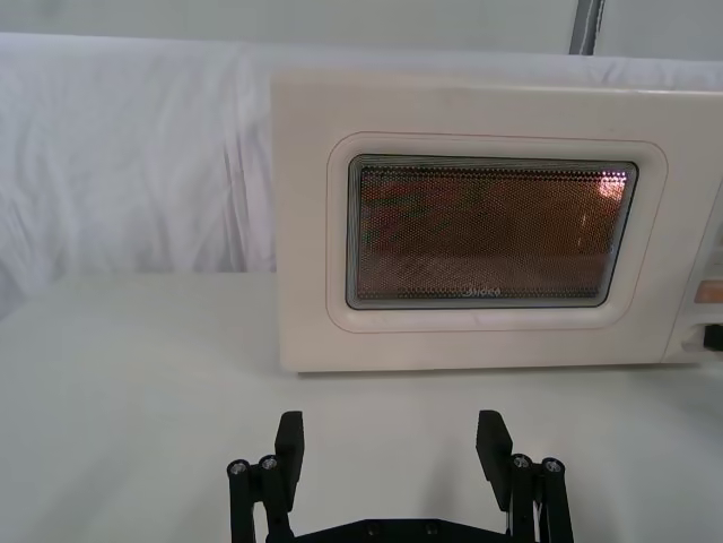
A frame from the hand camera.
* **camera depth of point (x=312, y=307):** 36cm
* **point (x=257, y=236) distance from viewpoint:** 70cm
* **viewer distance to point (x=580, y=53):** 86cm
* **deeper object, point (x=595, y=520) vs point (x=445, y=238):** point (x=445, y=238)
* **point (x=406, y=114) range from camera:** 31cm
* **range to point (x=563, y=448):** 33cm
